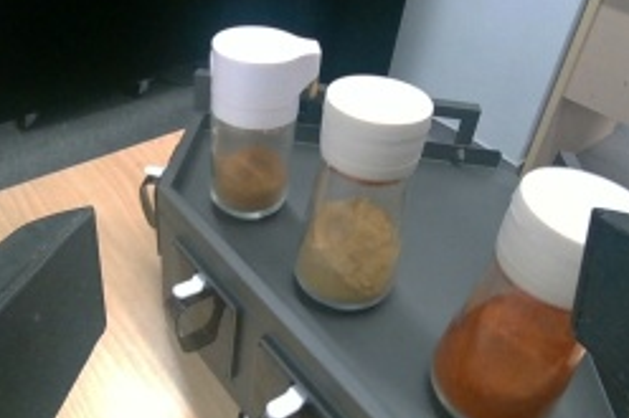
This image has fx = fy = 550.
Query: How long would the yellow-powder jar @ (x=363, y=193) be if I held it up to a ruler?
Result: 15 centimeters
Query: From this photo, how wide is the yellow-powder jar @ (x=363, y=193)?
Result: 5 centimeters
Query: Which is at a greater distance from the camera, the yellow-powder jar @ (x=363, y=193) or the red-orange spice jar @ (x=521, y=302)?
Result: The yellow-powder jar
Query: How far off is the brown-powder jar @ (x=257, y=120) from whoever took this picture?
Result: 36 centimeters
